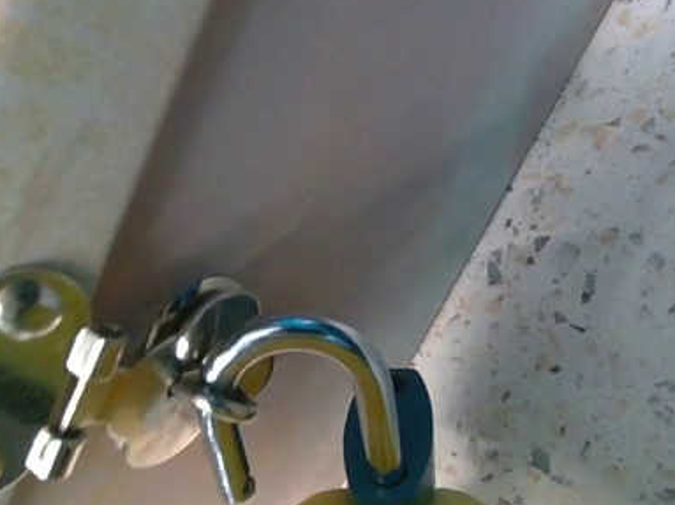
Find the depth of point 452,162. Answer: 9.5cm
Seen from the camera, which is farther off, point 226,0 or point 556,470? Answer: point 556,470
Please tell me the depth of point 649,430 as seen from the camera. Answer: 9.7cm
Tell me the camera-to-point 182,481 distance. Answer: 9.1cm
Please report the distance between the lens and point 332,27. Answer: 6.8cm
